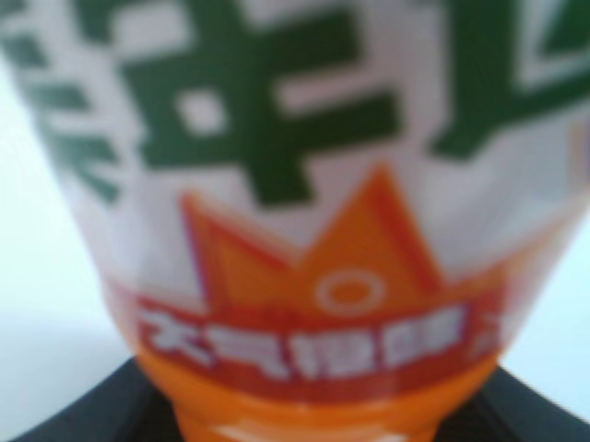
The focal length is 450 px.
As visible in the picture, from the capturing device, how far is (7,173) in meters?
0.243

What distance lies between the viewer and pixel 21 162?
253mm

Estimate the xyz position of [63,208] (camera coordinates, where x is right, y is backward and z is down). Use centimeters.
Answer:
(-11.9, -23.5, 0.1)

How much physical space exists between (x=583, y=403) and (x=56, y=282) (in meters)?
0.220

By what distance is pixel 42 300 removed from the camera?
0.196 m

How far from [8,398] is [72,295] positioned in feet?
0.149

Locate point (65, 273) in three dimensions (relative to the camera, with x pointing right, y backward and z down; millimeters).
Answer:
(-103, -206, 30)

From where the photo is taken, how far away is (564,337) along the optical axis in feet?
0.624

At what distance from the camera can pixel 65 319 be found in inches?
7.64

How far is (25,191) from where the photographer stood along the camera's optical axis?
0.239 meters

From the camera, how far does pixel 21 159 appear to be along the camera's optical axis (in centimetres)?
25.4

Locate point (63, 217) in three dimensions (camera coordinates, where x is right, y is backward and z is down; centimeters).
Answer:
(-11.8, -23.2, 0.6)

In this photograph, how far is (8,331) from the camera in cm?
18.6

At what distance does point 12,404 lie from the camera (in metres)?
0.168
